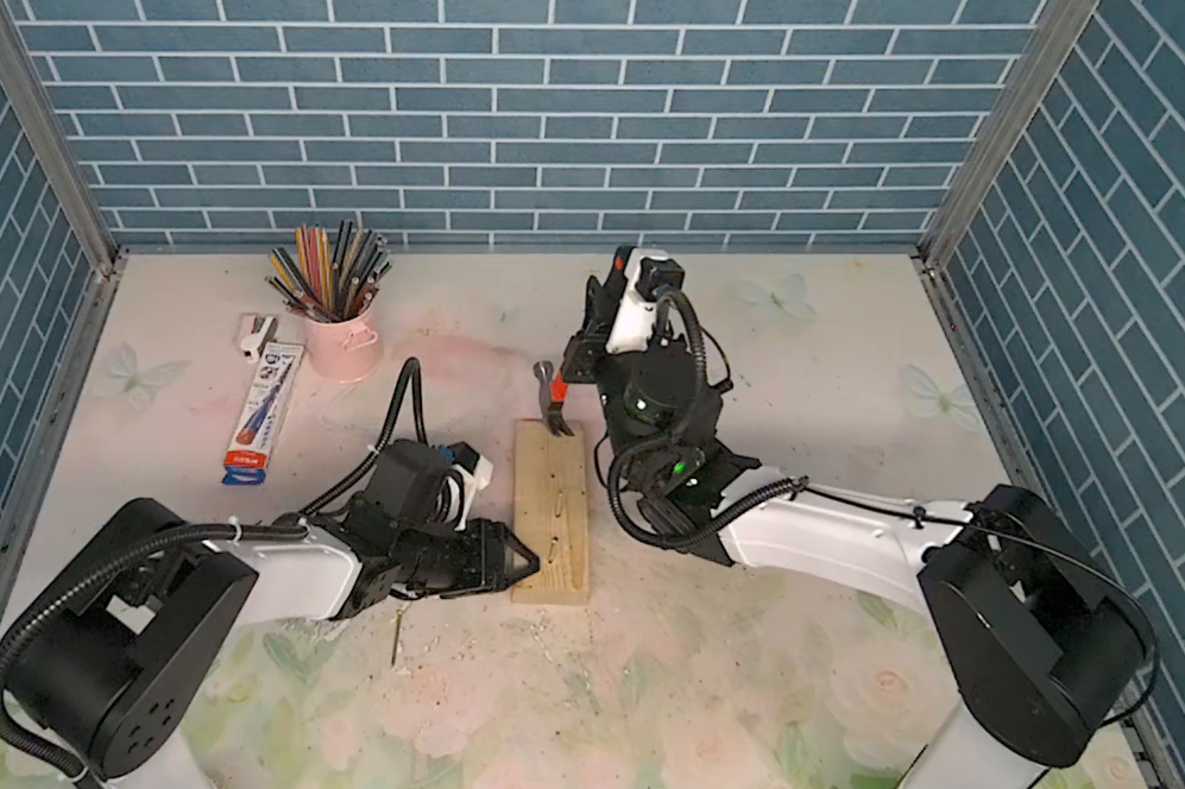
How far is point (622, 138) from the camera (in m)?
1.127
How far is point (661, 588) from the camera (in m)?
0.920
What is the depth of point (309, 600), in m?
0.633
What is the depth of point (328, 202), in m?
1.214
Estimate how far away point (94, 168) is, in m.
1.167
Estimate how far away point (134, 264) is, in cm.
123.1
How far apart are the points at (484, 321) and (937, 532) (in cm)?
70.5
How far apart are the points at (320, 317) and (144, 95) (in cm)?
36.9
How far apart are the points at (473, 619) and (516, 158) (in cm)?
58.4
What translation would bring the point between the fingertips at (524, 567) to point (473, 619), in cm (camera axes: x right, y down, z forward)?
-5.3, 5.4, -0.1
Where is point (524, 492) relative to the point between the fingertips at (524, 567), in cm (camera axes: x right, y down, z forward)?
0.2, -6.8, 5.1
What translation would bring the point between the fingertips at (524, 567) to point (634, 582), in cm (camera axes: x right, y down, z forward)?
11.7, 2.3, 2.6
